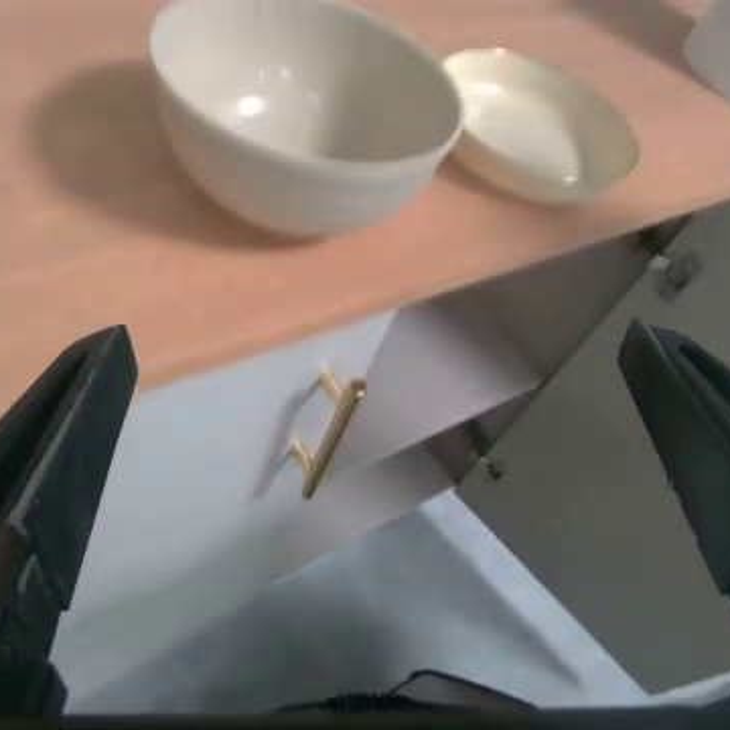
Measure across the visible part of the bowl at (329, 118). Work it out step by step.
True size ≈ 13.9 cm
Edge pixels: (161, 118), (459, 118)
Size in pixels = 459 - 161 = 298 px
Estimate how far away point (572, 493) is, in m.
0.865
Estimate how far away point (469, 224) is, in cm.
36.5
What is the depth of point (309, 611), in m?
0.999
